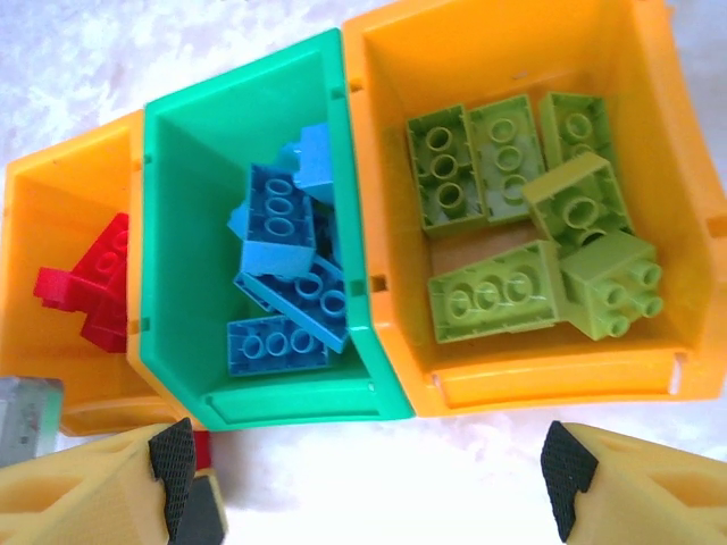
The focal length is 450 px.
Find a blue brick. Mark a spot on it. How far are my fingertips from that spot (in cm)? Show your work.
Where the fingertips would meet: pixel (366, 446), depth ~ 9.3 cm
Blue brick: pixel (311, 300), depth ~ 22.9 cm
Ahead = object depth - fingertip depth = 22.9 - 9.3 = 13.6 cm
Right of the fingertips ~ -2.7 cm
Down from the fingertips ~ -2.4 cm
Straight-line distance = sqrt(ahead**2 + right**2 + down**2) = sqrt(13.6**2 + (-2.7)**2 + (-2.4)**2) = 14.1 cm
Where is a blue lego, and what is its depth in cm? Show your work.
Position in the image: (278, 246)
Edges: (247, 219), (313, 224)
Span in the image = sqrt((313 - 247)**2 + (224 - 219)**2) = 66 px
True span ~ 3.1 cm
Depth = focal length * true span / span in the image = 450 * 3.1 / 66 = 21.1 cm
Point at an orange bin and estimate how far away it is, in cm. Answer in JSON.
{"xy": [423, 57], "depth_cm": 21.6}
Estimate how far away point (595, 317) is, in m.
0.173
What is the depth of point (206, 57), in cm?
34.6
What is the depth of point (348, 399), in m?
0.213
